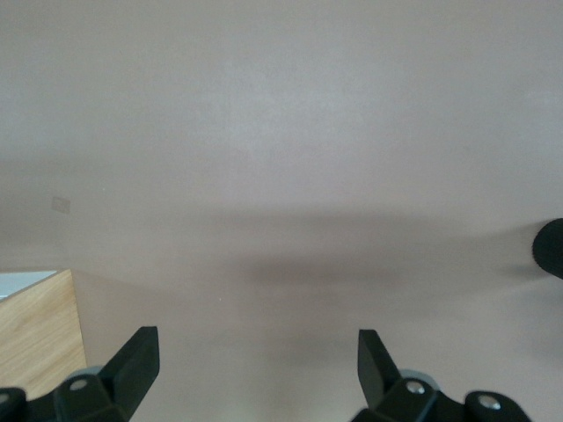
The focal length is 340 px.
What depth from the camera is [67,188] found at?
55.2 centimetres

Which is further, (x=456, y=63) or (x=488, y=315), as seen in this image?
(x=488, y=315)

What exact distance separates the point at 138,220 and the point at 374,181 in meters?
0.39

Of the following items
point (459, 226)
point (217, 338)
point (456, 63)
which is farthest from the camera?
point (217, 338)

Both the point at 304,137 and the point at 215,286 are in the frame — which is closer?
the point at 304,137

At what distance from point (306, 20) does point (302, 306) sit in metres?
0.45

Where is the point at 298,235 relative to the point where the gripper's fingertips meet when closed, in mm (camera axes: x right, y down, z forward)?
(35, -23, 390)

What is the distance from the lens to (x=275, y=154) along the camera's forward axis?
1.745 feet

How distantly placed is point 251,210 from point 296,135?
0.454ft

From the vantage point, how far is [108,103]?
526 mm

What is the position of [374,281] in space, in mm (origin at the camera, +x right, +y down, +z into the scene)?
(150, 115, 564)

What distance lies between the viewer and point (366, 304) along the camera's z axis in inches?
22.50

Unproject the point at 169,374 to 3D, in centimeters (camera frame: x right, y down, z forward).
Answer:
(-20.5, 29.2, 60.6)

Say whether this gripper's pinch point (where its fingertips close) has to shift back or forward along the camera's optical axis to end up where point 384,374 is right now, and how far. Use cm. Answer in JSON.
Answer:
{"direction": "back", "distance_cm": 4.8}

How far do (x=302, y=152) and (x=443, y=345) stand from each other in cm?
40.8

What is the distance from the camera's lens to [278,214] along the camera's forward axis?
0.55 metres

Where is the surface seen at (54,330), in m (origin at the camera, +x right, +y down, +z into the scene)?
(-0.363, 0.186, 0.533)

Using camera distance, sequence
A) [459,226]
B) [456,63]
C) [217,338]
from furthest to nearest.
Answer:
[217,338] > [459,226] > [456,63]

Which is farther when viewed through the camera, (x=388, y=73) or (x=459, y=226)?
(x=459, y=226)

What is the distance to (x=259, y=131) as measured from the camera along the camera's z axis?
52.6 cm

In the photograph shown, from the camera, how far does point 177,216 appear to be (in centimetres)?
55.5

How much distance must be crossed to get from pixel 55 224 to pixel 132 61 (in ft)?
0.97

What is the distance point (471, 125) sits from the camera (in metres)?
0.52

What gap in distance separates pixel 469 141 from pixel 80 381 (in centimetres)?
56.0

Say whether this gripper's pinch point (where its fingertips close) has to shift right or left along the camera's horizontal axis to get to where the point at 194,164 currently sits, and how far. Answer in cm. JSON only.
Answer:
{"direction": "left", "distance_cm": 13.0}

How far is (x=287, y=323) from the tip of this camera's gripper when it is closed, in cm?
43.8

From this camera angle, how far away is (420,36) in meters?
0.49
